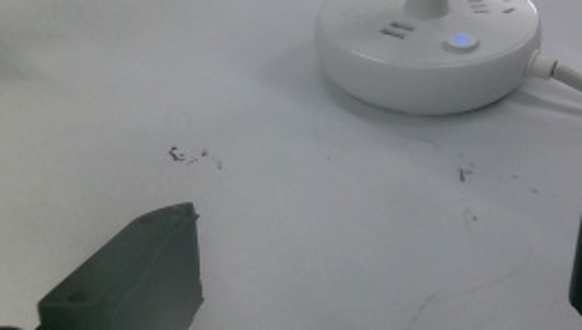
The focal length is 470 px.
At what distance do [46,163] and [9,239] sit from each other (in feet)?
0.151

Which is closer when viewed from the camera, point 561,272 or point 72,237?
point 561,272

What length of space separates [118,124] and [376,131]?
0.428 ft

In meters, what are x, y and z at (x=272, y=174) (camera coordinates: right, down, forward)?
(-0.007, 0.005, 0.210)

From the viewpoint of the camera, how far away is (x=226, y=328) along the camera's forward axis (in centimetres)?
15.6

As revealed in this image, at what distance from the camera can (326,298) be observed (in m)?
0.160

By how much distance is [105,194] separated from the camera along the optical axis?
21.3 cm

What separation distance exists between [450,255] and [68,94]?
225 millimetres

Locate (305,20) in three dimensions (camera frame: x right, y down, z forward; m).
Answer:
(0.010, -0.094, 0.315)

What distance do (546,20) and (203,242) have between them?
0.247 metres

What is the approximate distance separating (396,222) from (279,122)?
0.278ft

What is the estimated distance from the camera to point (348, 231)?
0.592ft

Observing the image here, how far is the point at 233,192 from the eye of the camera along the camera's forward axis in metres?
0.204

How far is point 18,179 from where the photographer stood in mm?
228

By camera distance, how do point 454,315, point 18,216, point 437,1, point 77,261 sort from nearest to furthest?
point 454,315
point 77,261
point 18,216
point 437,1

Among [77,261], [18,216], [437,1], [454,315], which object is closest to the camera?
[454,315]

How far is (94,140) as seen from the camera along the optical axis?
244 mm

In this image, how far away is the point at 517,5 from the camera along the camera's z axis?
0.782 feet

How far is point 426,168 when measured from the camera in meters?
0.200

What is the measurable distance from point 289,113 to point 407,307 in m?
0.121

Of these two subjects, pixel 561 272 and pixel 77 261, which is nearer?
pixel 561 272

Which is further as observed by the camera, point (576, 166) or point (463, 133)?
point (463, 133)

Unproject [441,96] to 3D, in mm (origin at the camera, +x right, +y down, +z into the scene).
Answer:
(69, -31, 211)
